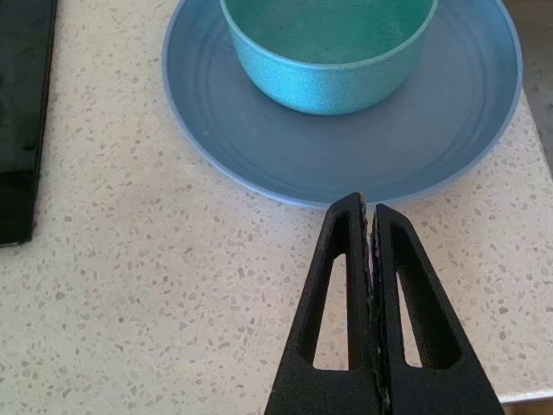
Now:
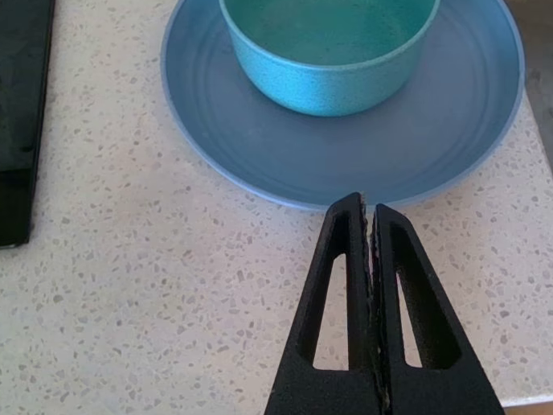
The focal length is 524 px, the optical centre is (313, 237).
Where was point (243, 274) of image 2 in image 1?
[244, 271]
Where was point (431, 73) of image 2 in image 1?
[430, 72]
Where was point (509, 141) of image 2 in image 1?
[508, 140]
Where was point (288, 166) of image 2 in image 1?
[288, 164]
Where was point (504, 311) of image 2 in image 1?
[503, 308]
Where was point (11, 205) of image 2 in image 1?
[14, 203]
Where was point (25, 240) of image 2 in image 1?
[27, 238]
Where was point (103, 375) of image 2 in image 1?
[105, 371]
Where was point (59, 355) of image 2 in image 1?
[61, 351]
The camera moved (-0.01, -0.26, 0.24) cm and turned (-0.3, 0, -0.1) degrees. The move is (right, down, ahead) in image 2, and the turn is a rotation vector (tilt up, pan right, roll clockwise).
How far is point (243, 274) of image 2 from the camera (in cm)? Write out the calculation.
Same point in image 1: (244, 271)
Lens distortion: small
Without the rotation = (244, 271) rotated by (0.3, 0, 0.1) degrees = (244, 268)
Parallax in y = 268 - 274 = -6 px, too small to triangulate
Estimated depth ~ 27.8 cm
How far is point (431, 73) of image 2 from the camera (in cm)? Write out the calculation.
Same point in image 1: (430, 72)
Lens distortion: small
Without the rotation = (430, 72) rotated by (0.3, 0, 0.1) degrees = (430, 69)
Parallax in y = 69 - 73 = -4 px, too small to triangulate
Estimated depth ~ 30.8 cm
